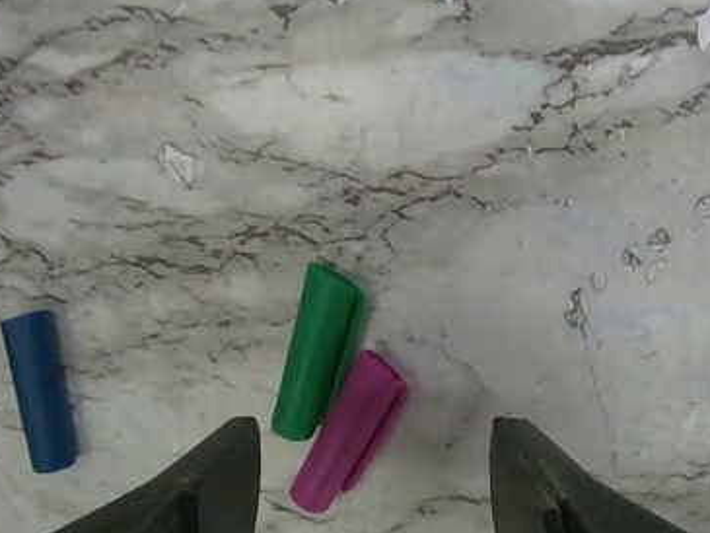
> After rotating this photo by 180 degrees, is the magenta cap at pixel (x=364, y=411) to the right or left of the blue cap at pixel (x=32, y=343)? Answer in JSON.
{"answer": "left"}
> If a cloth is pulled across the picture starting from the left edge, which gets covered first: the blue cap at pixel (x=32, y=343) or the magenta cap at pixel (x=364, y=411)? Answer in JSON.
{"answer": "the blue cap"}
